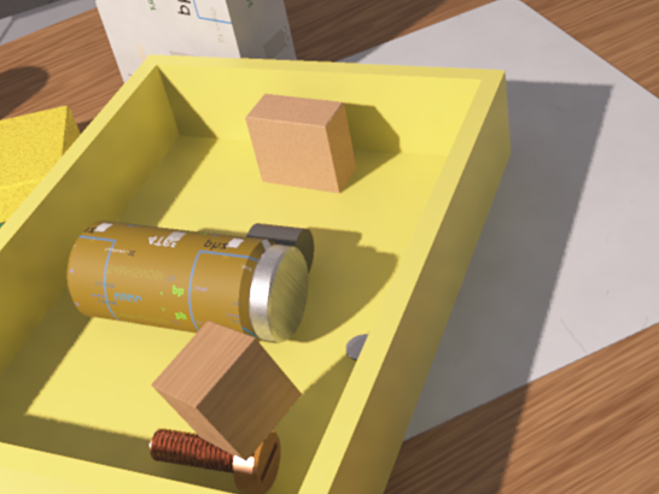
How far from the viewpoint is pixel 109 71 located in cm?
100.4

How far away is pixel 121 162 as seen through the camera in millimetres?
810

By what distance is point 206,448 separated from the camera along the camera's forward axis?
588 millimetres

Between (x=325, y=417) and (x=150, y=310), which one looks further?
(x=150, y=310)

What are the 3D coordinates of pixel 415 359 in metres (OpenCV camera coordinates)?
(0.051, 0.067, 0.613)

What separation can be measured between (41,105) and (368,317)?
45.8 centimetres

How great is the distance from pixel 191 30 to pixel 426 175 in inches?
9.08

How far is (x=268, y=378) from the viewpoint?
55.7 centimetres

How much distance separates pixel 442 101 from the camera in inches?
30.22

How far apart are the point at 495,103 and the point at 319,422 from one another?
0.27m

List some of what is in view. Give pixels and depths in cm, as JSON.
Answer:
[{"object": "sponge", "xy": [23, 158], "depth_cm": 83.5}, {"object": "box", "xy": [302, 142], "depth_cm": 76.8}, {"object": "block", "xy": [227, 389], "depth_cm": 54.2}, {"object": "bolt", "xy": [219, 459], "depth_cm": 58.6}]

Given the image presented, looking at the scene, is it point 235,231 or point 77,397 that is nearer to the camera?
point 77,397

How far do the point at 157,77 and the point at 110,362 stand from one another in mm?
265

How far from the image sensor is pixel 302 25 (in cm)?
100.6

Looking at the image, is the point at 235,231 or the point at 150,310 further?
the point at 235,231

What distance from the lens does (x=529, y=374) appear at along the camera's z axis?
0.63 metres

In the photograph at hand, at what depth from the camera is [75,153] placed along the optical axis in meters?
0.76

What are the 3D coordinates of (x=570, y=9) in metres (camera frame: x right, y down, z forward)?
(0.220, -0.218, 0.942)
